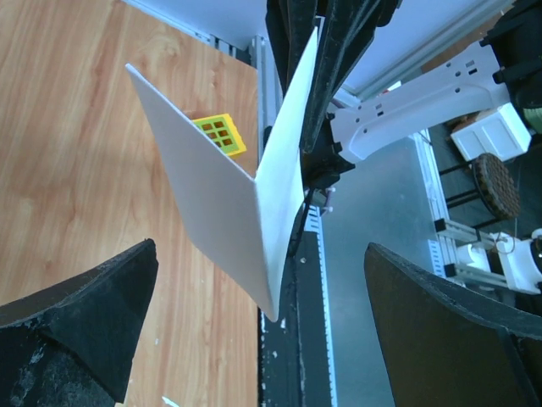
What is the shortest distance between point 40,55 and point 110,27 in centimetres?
11.8

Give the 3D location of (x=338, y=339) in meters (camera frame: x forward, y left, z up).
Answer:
(0.568, -0.104, -0.211)

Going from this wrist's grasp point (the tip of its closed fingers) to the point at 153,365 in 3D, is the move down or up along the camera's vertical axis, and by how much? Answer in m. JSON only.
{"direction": "down", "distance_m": 0.159}

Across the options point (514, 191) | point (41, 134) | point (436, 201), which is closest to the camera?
point (41, 134)

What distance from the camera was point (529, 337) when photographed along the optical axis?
0.06 meters

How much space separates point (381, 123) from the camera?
453 millimetres

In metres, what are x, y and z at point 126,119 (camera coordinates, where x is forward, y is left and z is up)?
(0.481, 0.192, 0.112)

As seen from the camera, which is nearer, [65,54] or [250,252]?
[250,252]

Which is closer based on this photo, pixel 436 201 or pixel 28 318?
pixel 28 318

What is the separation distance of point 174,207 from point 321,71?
37.4cm

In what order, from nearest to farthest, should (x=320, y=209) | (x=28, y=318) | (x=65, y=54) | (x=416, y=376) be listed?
1. (x=28, y=318)
2. (x=416, y=376)
3. (x=65, y=54)
4. (x=320, y=209)

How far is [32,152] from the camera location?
0.40m

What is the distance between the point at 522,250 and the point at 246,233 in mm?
1072

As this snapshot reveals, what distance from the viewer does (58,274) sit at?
0.37m

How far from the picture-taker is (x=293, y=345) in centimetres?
51.5

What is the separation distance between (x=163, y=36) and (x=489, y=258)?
37.77 inches

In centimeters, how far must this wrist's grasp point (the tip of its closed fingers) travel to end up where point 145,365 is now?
31.7

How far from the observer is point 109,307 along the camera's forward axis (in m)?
0.10

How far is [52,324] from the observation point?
7.3 cm

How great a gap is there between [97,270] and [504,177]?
201.9 cm

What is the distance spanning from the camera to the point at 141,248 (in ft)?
0.43

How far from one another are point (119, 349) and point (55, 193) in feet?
1.15

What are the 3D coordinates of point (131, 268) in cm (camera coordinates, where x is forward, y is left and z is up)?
(11.9, 4.6, -2.1)

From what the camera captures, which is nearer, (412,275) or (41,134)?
(412,275)

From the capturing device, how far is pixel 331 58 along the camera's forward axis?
13.6 centimetres

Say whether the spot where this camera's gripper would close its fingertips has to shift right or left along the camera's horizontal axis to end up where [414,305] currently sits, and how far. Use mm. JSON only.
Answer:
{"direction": "right", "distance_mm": 44}

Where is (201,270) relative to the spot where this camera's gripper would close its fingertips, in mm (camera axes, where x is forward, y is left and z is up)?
(321, 85, -68)
